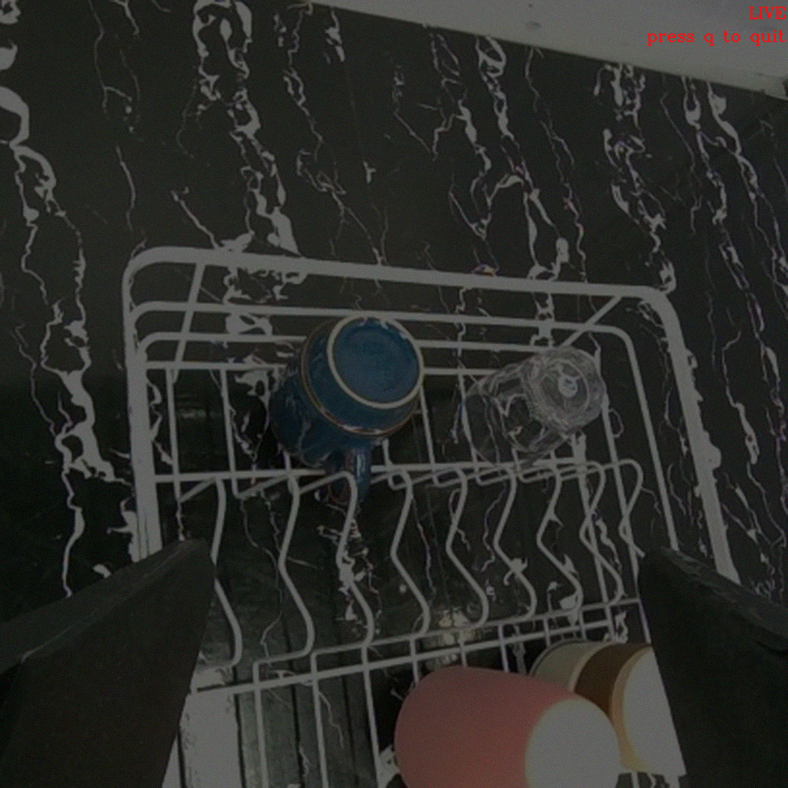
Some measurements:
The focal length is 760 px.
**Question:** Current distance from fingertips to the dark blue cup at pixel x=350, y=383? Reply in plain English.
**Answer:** Straight-line range from the fingertips to the dark blue cup at pixel x=350, y=383: 214 millimeters.

